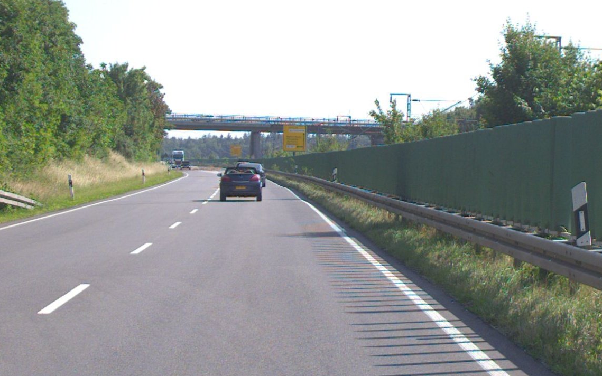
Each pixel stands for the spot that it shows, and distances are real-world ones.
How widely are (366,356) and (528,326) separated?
266 centimetres

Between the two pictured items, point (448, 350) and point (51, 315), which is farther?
point (51, 315)

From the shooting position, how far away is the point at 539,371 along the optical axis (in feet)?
42.9

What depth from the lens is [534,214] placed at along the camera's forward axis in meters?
21.6

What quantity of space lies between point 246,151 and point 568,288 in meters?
50.4

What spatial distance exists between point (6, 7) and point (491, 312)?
52.1 metres

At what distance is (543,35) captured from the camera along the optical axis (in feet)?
130

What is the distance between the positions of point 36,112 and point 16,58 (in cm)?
1539

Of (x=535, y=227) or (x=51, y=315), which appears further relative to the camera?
(x=535, y=227)

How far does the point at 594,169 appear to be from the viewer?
17713 mm

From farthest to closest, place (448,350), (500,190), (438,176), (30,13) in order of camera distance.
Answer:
1. (30,13)
2. (438,176)
3. (500,190)
4. (448,350)

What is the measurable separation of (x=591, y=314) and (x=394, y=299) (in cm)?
338

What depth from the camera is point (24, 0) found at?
68.3m

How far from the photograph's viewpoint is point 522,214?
74.2 feet

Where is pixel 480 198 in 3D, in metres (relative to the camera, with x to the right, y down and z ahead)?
(2.74, 0.16, 27.59)

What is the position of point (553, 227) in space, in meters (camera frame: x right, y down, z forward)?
(2.83, 0.44, 20.30)

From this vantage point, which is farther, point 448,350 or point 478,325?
point 478,325

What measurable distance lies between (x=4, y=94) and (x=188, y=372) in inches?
2155

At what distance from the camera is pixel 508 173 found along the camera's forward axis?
24.3 meters

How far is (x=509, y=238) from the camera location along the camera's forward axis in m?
21.9

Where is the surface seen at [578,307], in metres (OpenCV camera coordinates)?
(2.57, 1.10, 16.80)

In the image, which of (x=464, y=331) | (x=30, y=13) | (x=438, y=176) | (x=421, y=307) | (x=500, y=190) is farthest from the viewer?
(x=30, y=13)

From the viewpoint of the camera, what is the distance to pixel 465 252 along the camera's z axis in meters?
26.8
